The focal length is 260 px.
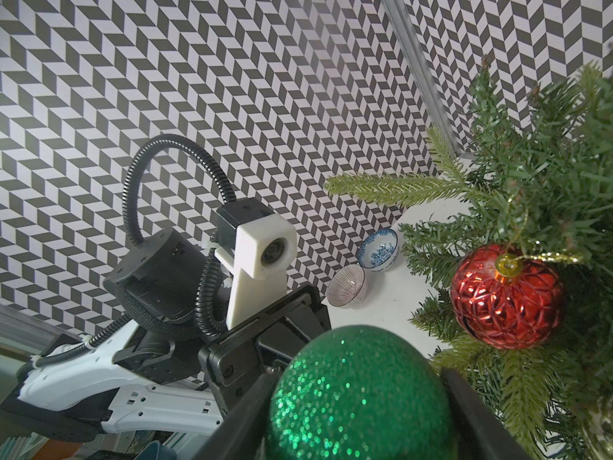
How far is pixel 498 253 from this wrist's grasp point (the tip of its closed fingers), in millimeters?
98

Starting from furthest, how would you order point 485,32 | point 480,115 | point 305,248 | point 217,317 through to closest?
point 305,248 > point 485,32 > point 217,317 > point 480,115

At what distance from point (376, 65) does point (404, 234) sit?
0.623m

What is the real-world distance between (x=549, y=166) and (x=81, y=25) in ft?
2.209

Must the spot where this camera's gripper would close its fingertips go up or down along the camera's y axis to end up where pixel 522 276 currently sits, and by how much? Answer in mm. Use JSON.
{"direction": "up", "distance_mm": 32}

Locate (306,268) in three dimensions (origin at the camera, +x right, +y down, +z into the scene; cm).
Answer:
(0.6, 10.9, 76.4)

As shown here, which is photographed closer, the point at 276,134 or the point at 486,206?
the point at 486,206

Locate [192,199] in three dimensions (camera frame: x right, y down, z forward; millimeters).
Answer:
(-246, -62, 599)

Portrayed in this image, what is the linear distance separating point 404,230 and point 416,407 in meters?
0.120

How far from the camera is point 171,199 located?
586 millimetres

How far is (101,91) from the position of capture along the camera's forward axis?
506 millimetres

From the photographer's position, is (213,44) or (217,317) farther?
(213,44)

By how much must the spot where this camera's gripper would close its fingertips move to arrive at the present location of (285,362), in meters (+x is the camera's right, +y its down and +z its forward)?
(-0.029, 0.031, 0.083)

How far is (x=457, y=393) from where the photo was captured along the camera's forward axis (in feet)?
0.236

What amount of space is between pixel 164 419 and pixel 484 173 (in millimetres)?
472

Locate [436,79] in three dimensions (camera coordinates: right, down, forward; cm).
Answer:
(35.1, -37.7, 66.5)

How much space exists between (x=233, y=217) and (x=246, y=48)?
0.516 meters

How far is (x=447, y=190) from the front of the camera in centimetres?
18.6

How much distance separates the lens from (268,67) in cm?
57.4

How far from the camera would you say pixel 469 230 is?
0.500 feet

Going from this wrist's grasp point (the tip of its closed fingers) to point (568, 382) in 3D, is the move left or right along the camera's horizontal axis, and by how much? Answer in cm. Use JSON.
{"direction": "right", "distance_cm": 11.4}

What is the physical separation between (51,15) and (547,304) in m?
0.716

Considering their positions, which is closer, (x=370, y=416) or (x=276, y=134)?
(x=370, y=416)

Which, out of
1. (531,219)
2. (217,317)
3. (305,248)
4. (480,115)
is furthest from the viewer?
(305,248)

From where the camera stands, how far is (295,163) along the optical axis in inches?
25.97

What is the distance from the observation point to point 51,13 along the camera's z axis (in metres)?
0.463

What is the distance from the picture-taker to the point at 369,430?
6.2cm
